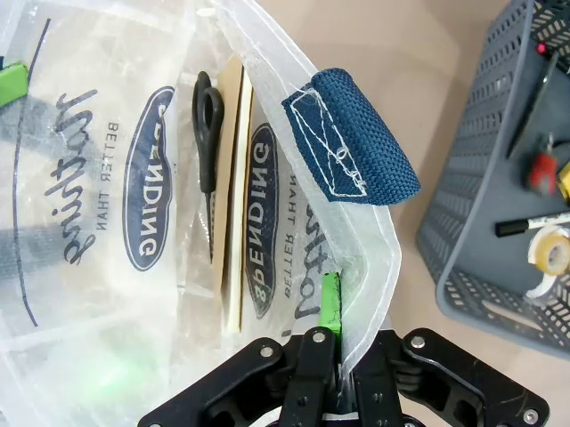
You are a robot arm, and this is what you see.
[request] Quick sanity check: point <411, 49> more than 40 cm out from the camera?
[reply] no
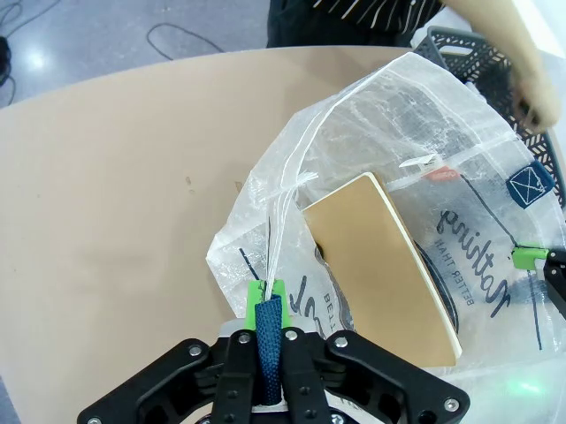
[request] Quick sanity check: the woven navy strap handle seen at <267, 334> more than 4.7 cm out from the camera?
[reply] yes
